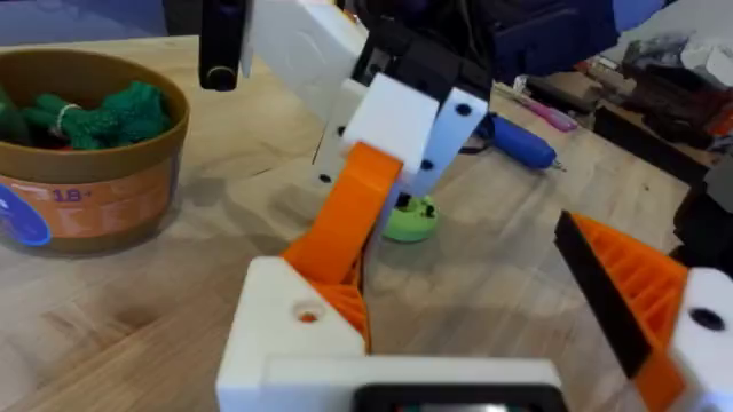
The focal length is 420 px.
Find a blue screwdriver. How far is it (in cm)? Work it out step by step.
Location: (521, 142)
Endpoints: (514, 158), (531, 133)
Apparent size = sqrt((531 - 514)^2 + (158 - 133)^2) = 30 px
Actual size ≈ 4.6 cm
Depth = focal length * actual size / apparent size = 420 * 4.6 / 30 = 64.4 cm
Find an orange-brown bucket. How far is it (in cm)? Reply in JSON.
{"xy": [93, 172], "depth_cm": 24.9}
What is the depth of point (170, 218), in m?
0.35
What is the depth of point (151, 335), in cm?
27.1
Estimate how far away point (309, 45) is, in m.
0.24
